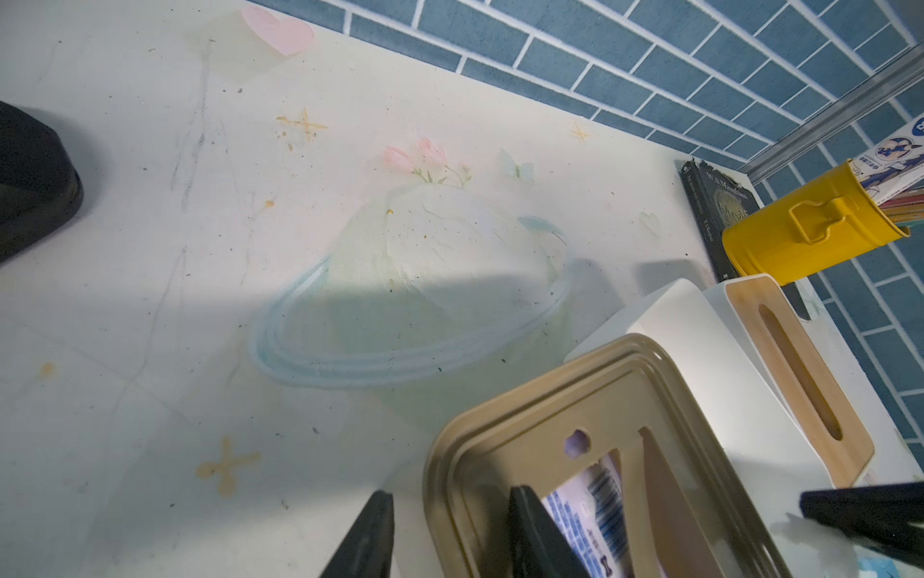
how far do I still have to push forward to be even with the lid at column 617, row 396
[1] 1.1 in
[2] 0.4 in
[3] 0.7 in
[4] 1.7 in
[1]
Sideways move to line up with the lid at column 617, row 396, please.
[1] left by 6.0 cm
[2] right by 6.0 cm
[2]
